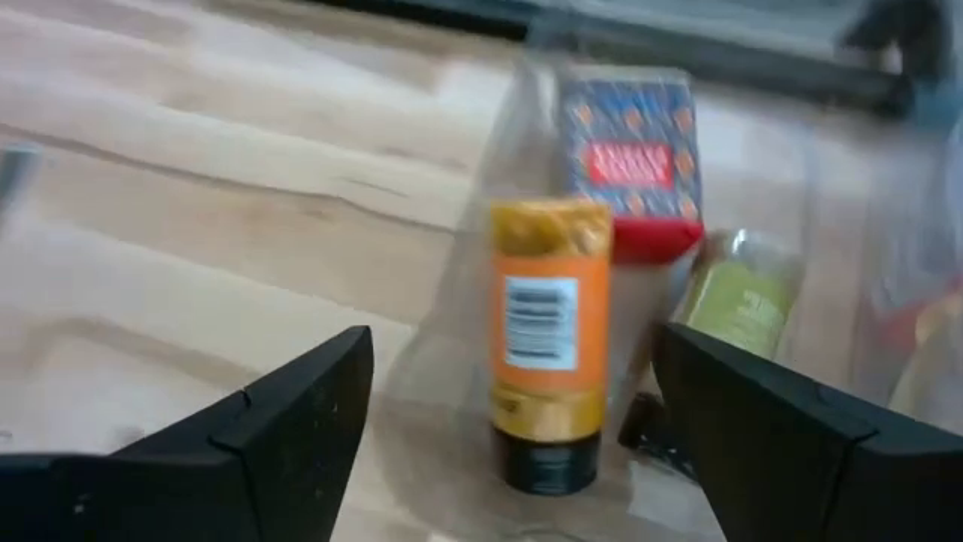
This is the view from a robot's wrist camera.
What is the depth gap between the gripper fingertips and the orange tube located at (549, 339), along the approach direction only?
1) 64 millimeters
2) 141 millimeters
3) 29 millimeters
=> 1)
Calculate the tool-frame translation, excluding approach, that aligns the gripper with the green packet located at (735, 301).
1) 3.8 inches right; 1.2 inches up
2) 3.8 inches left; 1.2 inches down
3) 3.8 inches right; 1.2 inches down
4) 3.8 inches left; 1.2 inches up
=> 3)
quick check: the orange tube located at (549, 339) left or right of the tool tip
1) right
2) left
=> 1)
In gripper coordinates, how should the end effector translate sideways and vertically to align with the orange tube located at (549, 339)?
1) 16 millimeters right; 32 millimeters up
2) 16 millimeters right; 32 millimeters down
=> 2)
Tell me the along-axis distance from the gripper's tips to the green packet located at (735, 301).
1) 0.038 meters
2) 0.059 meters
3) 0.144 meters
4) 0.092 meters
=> 4)
